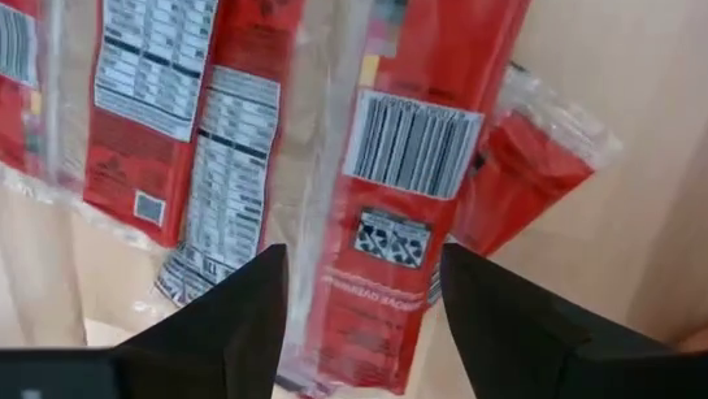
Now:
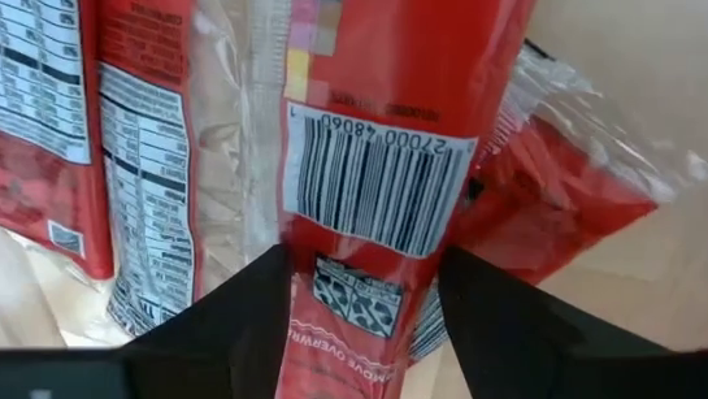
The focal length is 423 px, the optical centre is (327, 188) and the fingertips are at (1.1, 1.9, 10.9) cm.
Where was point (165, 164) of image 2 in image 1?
[255, 137]
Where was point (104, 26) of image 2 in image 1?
[226, 38]
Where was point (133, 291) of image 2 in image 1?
[199, 254]
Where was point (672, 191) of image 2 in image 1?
[604, 160]
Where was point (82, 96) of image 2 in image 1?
[198, 87]
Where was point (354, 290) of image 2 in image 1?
[393, 232]
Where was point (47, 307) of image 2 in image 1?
[77, 291]
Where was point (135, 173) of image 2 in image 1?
[230, 145]
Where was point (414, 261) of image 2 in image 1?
[440, 203]
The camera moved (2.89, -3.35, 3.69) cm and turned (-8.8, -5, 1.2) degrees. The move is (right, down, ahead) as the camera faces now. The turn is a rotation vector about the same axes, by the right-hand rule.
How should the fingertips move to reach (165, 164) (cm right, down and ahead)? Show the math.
Same point in image 1: (255, 137)
Lens distortion: small
Corrected for the turn = (255, 137) rotated by (8.8, 5, -1.2) degrees = (289, 71)
Shift in x = 289 - 165 = 124 px
Pixels from centre = 289 - 327 = -38 px
Depth = (focal length * move right - pixels from centre * move ahead) / shift = (423 * 2.89 - (-38) * 3.69) / 124 = (1222.47 - (-140.22)) / 124 = 1362.69 / 124 = 11.0 cm
Right of the camera = (x - centre x) * depth / focal length = (165 - 327) * 11.0 / 423 = -4.2 cm
Down from the camera = (y - centre y) * depth / focal length = (164 - 188) * 11.0 / 423 = -0.6 cm
Offset = (right, down, depth) - fingertips = (-4.2, -0.6, 11.0) - (1.1, 1.9, 10.9) = (-5.3, -2.5, 0.1) cm
If I closed now, would that point be between the fingertips? no
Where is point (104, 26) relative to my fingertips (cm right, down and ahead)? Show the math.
Same point in image 1: (226, 38)
Lens distortion: small
Corrected for the turn = (226, 38) rotated by (8.8, 5, -1.2) degrees = (255, -35)
Shift in x = 255 - 104 = 151 px
Pixels from centre = 255 - 327 = -72 px
Depth = (focal length * move right - pixels from centre * move ahead) / shift = (423 * 2.89 - (-72) * 3.69) / 151 = (1222.47 - (-265.68)) / 151 = 1488.15 / 151 = 9.9 cm
Right of the camera = (x - centre x) * depth / focal length = (104 - 327) * 9.9 / 423 = -5.2 cm
Down from the camera = (y - centre y) * depth / focal length = (26 - 188) * 9.9 / 423 = -3.8 cm
Offset = (right, down, depth) - fingertips = (-5.2, -3.8, 9.9) - (1.1, 1.9, 10.9) = (-6.3, -5.7, -1.0) cm
If I closed now, would that point be between the fingertips? no
